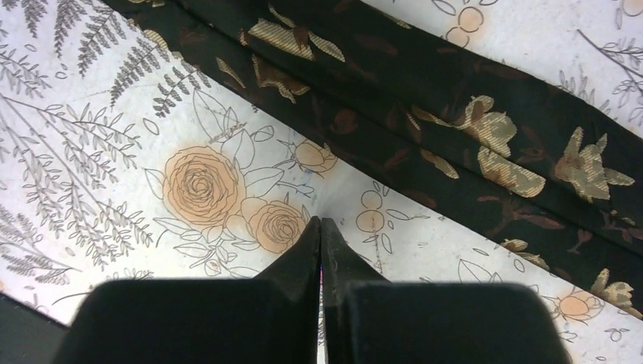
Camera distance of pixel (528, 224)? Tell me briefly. Pixel (528, 224) sits about 13.6 cm away.
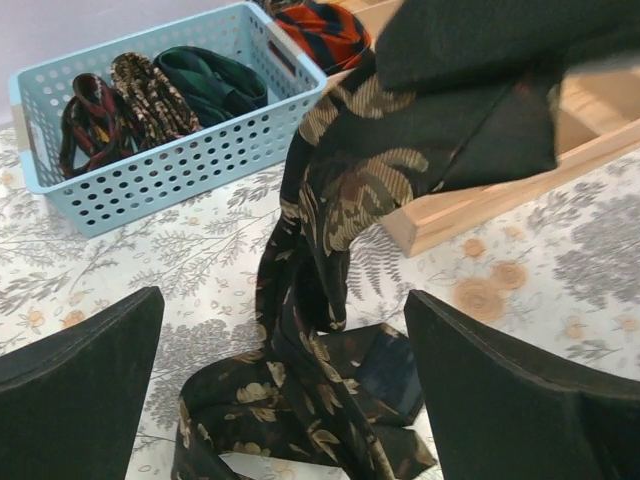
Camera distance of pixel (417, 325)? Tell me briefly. Pixel (417, 325) sits about 14.0 cm away.
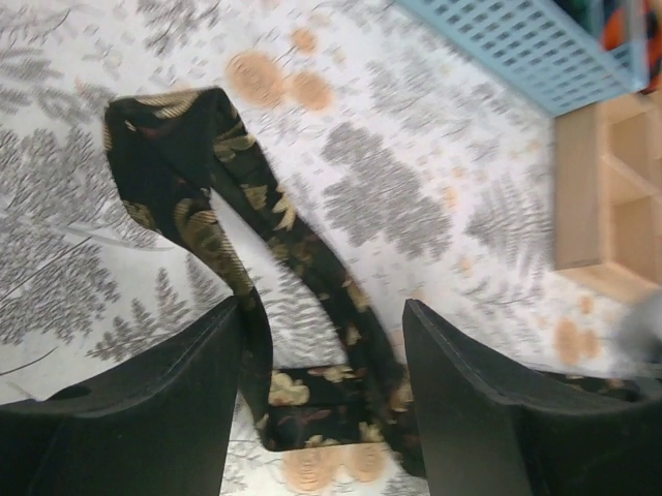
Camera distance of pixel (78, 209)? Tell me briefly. Pixel (78, 209) sits about 22.0 cm away.
